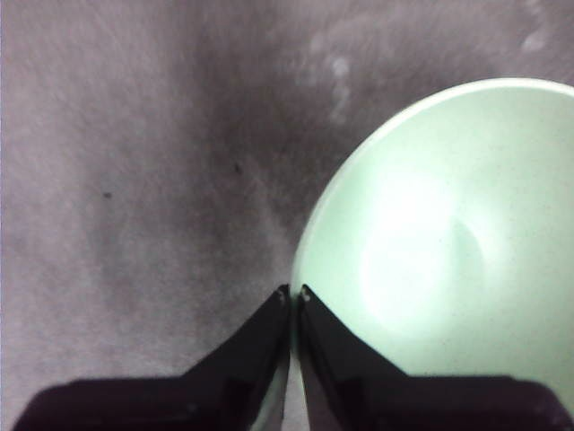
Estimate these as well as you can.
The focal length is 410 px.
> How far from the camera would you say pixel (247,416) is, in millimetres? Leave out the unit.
72
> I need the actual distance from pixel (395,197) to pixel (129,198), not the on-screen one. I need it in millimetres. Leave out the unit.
151
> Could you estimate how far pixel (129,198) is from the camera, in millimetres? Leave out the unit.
232
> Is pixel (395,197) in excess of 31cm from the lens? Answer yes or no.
no
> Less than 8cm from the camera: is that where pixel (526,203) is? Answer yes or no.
no
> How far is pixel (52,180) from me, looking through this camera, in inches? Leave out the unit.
9.1
